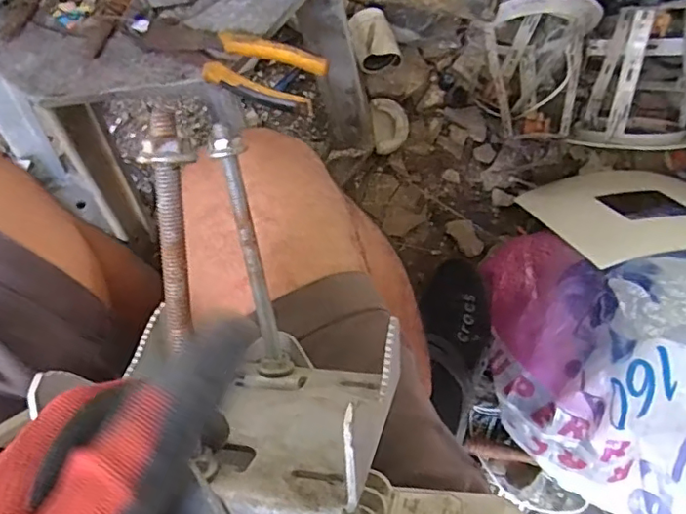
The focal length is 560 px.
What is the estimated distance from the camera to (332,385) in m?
0.253

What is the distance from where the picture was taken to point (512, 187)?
0.869m

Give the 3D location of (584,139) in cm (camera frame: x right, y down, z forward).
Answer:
(32.1, -15.6, 77.6)

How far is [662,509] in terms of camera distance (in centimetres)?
56.3

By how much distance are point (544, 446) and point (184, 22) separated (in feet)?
2.002

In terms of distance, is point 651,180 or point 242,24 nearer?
point 242,24

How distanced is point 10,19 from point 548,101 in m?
0.652

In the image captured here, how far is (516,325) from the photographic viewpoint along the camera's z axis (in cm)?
71.1

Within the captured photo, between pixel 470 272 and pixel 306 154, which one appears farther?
pixel 470 272

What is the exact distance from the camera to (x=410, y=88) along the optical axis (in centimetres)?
88.2

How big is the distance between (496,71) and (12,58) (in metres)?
0.607

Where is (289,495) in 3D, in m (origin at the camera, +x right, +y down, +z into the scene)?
(-0.017, 0.075, 0.175)

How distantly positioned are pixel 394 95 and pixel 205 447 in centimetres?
77.4

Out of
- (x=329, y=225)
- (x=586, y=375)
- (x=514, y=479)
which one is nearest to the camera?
(x=329, y=225)

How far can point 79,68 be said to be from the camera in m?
0.486

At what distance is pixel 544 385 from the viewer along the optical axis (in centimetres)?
67.7

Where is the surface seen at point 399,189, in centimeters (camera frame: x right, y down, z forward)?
(8.5, -10.1, 85.9)

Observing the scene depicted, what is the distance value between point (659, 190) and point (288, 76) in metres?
0.559

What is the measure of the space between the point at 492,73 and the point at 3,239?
2.242ft

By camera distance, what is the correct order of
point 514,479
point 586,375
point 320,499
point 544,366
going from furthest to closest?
1. point 514,479
2. point 544,366
3. point 586,375
4. point 320,499

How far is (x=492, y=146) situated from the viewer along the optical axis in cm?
87.4

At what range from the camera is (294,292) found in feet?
1.142
